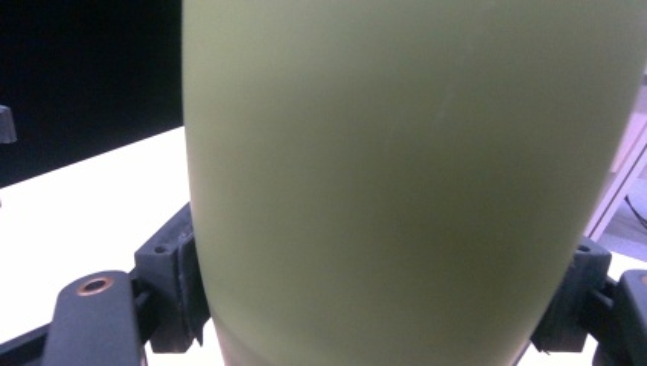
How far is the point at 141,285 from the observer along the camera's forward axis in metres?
0.071

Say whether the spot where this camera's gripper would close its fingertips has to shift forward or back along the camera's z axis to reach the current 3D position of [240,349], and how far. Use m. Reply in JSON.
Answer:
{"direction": "back", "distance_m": 0.042}

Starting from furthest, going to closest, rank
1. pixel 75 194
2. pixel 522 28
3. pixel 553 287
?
pixel 75 194 → pixel 553 287 → pixel 522 28

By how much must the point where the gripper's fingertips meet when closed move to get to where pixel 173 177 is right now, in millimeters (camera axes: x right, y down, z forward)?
(-200, -13, 309)

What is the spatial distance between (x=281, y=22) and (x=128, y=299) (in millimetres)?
56

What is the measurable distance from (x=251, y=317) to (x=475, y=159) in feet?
0.162

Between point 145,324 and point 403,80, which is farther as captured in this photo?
point 145,324

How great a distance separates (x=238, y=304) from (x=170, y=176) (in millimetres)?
402

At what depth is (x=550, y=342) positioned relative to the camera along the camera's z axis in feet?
0.245

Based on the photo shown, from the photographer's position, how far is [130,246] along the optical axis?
12.13 inches

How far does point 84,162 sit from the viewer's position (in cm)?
43.9

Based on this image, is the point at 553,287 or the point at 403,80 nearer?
the point at 403,80

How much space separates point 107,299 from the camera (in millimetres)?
61

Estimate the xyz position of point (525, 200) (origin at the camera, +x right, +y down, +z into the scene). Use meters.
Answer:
(0.028, 0.002, 0.046)

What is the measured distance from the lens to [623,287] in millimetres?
65

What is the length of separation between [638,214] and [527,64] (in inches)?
83.65

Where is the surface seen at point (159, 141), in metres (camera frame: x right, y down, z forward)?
(-0.254, -0.065, 0.513)

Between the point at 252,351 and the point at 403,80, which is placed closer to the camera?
the point at 403,80

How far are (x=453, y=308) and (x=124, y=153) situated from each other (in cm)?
52.0

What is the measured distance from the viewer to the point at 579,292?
71 mm

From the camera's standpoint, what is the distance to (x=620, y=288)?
0.214ft

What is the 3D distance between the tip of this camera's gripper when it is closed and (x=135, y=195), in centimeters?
35.1

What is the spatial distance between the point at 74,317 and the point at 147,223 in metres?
0.314

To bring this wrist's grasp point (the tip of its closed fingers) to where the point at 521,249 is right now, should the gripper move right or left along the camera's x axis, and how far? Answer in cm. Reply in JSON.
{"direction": "right", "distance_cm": 2.1}

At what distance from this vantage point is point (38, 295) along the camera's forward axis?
25.6 centimetres

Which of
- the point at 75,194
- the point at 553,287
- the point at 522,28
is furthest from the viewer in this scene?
the point at 75,194

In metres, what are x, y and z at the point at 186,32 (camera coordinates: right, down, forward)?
(-0.021, -0.024, 0.052)
